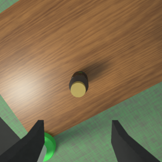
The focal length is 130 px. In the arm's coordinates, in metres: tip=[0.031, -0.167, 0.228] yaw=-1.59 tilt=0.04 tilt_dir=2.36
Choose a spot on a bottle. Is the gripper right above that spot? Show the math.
Bottle: at (78, 84)
Going straight down, the gripper lands at: (81, 88)
Offset right in the image: about -0.004 m
Offset up in the image: about 0.008 m
Image right, in the arm's axes = (cos(yaw), sin(yaw)) = (cos(-1.59), sin(-1.59)) = (-0.019, -1.000)
Image up, in the arm's axes = (-sin(yaw), cos(yaw)) = (1.000, -0.019)
Move = offset right * image right + offset up * image up = -0.004 * (-0.019, -1.000) + 0.008 * (1.000, -0.019) = (0.008, 0.004) m
New position = tip + move = (0.031, -0.167) + (0.008, 0.004) = (0.039, -0.163) m
Distance to move = sqrt(0.008^2 + 0.004^2) = 0.009 m
Lined up (within 0.02 m)? 0.009 < 0.02, so yes
